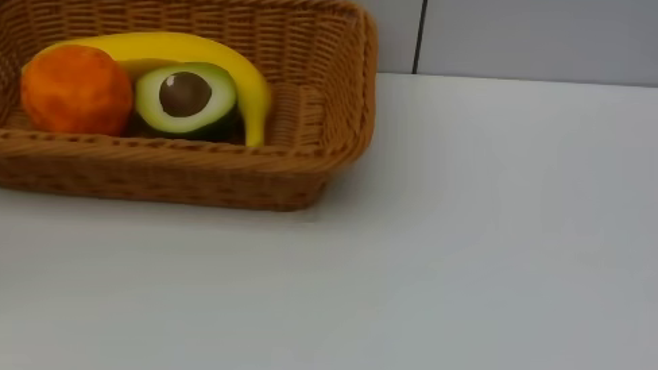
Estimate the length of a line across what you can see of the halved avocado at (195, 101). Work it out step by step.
Physical span ≈ 7.3 cm
Edges: (135, 101), (236, 101)
Span in the image = 236 - 135 = 101 px
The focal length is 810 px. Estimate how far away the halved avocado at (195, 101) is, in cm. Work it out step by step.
Distance = focal length × physical span / span in the image = 810 × 7.3 / 101 = 58.5 cm
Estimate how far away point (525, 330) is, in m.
0.49
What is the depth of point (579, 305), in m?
0.51
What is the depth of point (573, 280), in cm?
51.9
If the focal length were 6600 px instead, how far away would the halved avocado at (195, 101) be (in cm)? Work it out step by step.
Distance = focal length × physical span / span in the image = 6600 × 7.3 / 101 = 477.0 cm
